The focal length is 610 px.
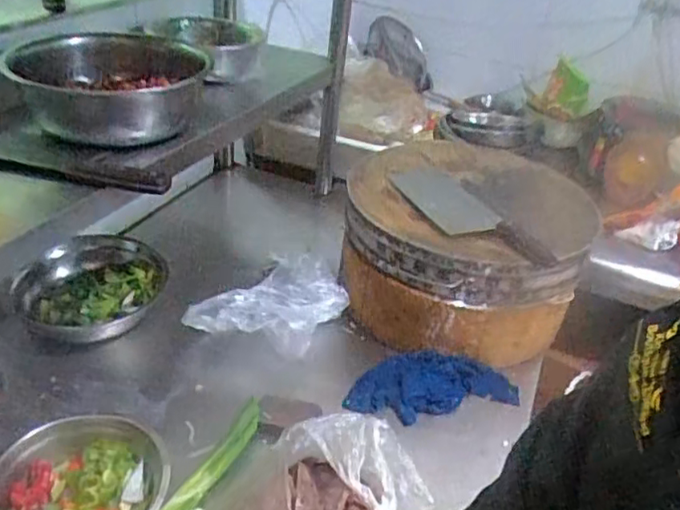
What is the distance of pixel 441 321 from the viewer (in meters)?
0.942

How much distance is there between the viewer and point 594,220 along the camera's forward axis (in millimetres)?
991

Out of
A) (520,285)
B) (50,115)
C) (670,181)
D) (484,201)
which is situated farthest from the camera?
(670,181)

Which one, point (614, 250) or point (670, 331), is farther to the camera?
point (614, 250)

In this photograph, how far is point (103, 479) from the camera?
0.691 metres

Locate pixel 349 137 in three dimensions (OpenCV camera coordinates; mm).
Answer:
(23, -292, 1526)

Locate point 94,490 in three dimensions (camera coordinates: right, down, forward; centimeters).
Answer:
(-27.2, 26.0, 67.8)

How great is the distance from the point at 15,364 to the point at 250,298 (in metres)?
0.330

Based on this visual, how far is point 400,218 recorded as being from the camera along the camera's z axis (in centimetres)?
99.7

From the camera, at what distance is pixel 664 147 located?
1.800 metres

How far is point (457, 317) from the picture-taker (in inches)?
36.75

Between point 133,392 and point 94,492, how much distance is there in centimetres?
19.4

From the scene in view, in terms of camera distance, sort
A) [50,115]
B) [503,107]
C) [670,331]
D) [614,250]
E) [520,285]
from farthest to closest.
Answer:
[503,107] > [614,250] > [520,285] > [50,115] > [670,331]

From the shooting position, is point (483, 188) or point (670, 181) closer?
point (483, 188)

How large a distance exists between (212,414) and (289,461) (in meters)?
0.284

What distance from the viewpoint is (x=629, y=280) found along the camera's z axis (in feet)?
4.476

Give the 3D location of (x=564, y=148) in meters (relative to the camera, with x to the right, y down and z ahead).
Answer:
(0.733, -0.346, 1.999)

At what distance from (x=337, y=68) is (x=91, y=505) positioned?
1.293 m

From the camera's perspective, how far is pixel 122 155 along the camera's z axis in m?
0.759

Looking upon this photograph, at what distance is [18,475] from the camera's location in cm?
66.6

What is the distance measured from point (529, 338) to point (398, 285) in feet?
0.784

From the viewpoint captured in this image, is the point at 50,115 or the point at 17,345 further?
the point at 17,345

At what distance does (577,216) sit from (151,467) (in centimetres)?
73.3
